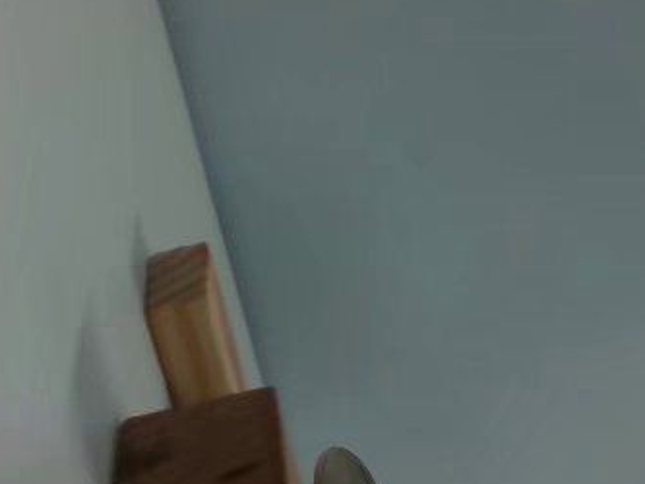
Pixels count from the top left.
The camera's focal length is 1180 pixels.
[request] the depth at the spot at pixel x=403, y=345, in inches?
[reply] ~21.5in
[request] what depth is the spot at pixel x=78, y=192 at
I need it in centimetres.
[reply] ~22.7cm
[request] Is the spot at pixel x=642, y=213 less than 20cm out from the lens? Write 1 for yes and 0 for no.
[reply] 0
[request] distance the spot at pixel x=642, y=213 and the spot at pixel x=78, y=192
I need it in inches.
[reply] ~13.8in
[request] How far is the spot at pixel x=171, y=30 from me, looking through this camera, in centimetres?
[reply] ~49.0cm
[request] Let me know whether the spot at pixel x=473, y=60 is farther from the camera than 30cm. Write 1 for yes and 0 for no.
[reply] 1
